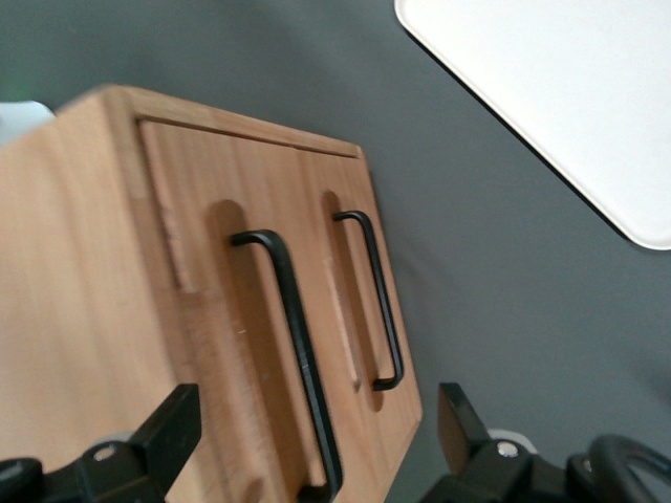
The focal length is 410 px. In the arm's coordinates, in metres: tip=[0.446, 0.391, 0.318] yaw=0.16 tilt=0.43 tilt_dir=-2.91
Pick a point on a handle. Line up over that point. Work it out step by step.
Handle: pixel (331, 468)
Going straight down, the gripper lands at: (457, 253)
Offset right in the image: about -0.023 m
Offset up in the image: about -0.081 m
Image right, in the arm's axes = (cos(yaw), sin(yaw)) = (cos(0.16), sin(0.16)) = (0.987, 0.159)
Image up, in the arm's axes = (-sin(yaw), cos(yaw)) = (-0.159, 0.987)
Move = offset right * image right + offset up * image up = -0.023 * (0.987, 0.159) + (-0.081) * (-0.159, 0.987) = (-0.010, -0.084) m
New position = tip + move = (0.446, 0.391) + (-0.010, -0.084) = (0.436, 0.307) m
Distance to move = sqrt((-0.010)^2 + (-0.084)^2) = 0.085 m
Already lined up (within 0.02 m)? 0.085 >= 0.02, so no
